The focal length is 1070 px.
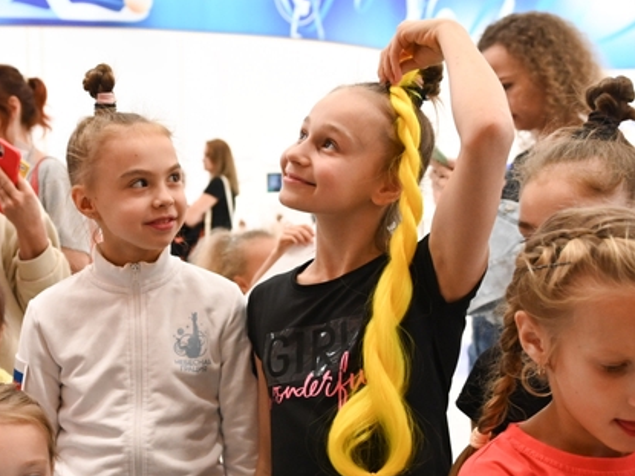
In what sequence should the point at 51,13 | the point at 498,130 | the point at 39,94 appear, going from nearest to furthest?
the point at 498,130
the point at 39,94
the point at 51,13

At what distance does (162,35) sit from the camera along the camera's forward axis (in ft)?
25.2

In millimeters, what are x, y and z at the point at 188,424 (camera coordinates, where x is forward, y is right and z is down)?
(2110, -255, 370)

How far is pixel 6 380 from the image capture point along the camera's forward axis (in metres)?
2.98

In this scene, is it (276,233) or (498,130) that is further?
(276,233)

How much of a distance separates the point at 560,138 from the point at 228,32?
20.7ft

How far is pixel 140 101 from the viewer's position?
2583mm

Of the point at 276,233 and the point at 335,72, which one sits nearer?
the point at 276,233

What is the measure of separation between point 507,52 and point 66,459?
5.14ft

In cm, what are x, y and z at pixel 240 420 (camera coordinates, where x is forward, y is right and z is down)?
(213, -15, 36)

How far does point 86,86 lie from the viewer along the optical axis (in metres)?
2.35

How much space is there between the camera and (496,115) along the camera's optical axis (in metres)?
1.74

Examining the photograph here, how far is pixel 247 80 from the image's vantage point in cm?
827

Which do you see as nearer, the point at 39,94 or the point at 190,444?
the point at 190,444

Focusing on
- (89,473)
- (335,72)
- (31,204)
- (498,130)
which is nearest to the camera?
(498,130)

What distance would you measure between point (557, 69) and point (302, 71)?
5909 mm

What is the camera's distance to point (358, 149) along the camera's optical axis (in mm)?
1998

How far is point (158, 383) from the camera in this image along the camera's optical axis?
2.11m

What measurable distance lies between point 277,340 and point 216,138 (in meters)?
6.10

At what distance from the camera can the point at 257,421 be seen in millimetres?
2129

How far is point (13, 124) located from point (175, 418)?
2.21 metres

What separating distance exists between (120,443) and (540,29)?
159 centimetres

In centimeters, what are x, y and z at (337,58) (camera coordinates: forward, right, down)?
(901, 16, -148)
